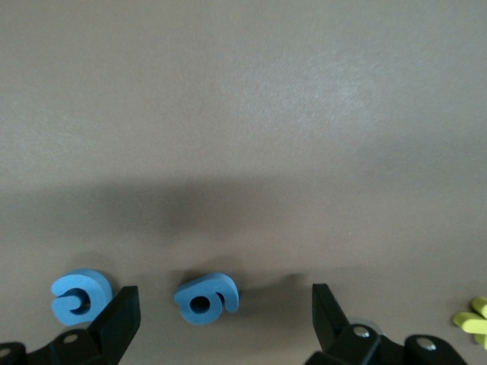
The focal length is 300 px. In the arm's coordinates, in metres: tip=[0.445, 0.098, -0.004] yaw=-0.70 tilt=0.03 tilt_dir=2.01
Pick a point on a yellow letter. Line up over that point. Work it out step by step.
Yellow letter: pixel (475, 319)
Spot straight below the gripper: (225, 290)
Gap right in the image ≈ 0.135 m
Gap up in the image ≈ -0.014 m
Image right, in the arm's axes = (cos(yaw), sin(yaw)) = (cos(-0.70), sin(-0.70)) = (0.765, -0.644)
Image up, in the arm's axes = (-sin(yaw), cos(yaw)) = (0.644, 0.765)
Move = gap right × image right + gap up × image up = 0.135 × (0.765, -0.644) + (-0.014) × (0.644, 0.765) = (0.094, -0.098) m
New position = tip + move = (0.445, 0.098) + (0.094, -0.098) = (0.539, 0.000) m
Length of the move = √(0.094² + (-0.098)²) = 0.136 m
Lined up before the move (within 0.02 m)? 0.136 ≥ 0.02, so no
